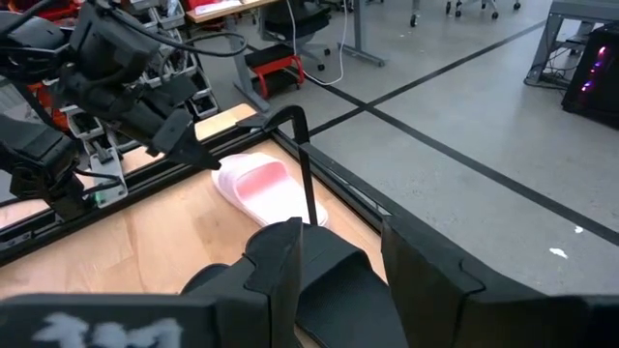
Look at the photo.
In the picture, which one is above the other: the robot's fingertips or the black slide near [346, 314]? the robot's fingertips
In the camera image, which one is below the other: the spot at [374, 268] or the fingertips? the spot at [374, 268]
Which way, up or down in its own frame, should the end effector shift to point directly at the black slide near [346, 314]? down
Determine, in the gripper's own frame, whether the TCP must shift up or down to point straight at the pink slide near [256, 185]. down
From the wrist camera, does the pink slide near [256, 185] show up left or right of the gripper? left
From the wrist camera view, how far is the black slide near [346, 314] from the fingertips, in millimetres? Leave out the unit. 218
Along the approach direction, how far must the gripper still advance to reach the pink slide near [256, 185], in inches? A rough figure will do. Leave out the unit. 14
